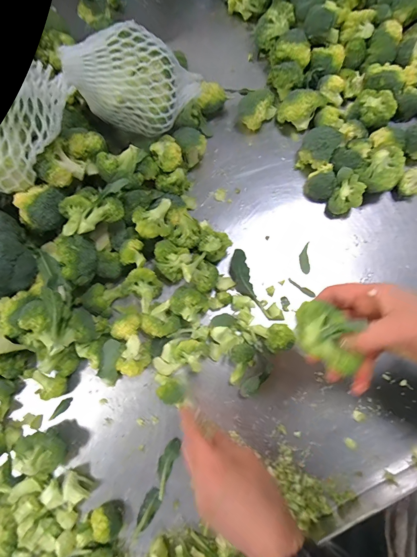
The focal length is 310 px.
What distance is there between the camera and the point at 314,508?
0.376m

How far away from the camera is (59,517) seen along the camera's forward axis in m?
0.377

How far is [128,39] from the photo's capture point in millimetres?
364

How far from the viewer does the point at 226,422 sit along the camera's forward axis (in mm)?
404

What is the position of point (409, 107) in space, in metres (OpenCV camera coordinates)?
(0.317, -0.269, 0.482)

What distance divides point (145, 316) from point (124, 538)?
273mm

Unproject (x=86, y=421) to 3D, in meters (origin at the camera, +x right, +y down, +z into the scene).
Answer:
(-0.163, 0.192, 0.411)

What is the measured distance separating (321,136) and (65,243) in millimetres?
377

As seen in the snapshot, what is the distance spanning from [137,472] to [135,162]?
402 mm

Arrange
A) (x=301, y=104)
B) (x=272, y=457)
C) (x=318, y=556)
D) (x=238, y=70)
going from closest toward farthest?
(x=318, y=556) < (x=272, y=457) < (x=301, y=104) < (x=238, y=70)

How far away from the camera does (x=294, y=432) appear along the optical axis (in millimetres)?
399

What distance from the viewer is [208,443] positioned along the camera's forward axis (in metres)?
0.302

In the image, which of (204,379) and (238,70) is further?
(238,70)

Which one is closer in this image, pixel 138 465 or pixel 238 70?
pixel 138 465

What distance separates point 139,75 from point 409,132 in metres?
0.393

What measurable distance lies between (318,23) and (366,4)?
0.125 meters

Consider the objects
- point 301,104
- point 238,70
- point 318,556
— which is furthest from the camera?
point 238,70

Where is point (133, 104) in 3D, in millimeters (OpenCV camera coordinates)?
(-97, -223, 395)

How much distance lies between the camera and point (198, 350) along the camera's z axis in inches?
15.91

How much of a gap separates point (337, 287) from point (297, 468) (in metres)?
0.255

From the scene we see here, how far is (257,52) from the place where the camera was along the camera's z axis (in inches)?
20.60

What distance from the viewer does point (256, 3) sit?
0.515 metres
